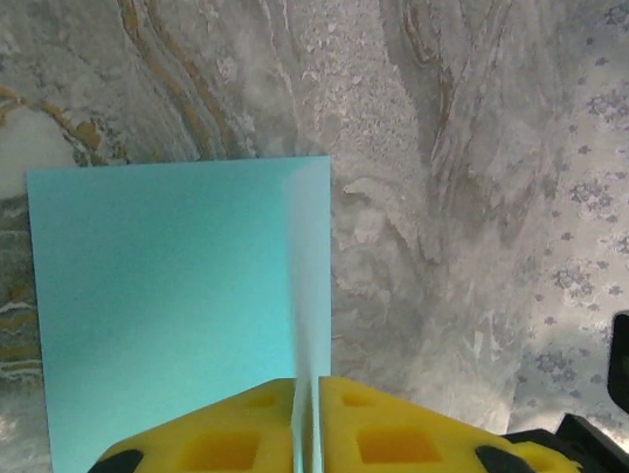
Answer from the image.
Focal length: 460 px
Is the camera more than 0.04 meters away from the point at column 37, row 354?
A. Yes
B. No
A
Depth-wise, the point at column 5, row 220 or the point at column 356, row 182: which comes first?
A. the point at column 356, row 182
B. the point at column 5, row 220
B
What's the camera's distance to the point at column 235, row 320?
A. 0.062 meters
B. 0.133 meters
C. 0.284 meters
D. 0.608 meters
B
Find the depth of the point at column 21, row 199.
A. 0.019 meters
B. 0.040 meters
C. 0.082 meters
D. 0.169 meters
C
How far back from the lens is the point at column 345, row 365?
A. 0.343 meters
B. 0.198 meters
B
Using depth, how far is the point at column 5, row 220 from the point at column 235, row 320?
A. 0.068 meters
B. 0.016 meters
C. 0.033 meters
A
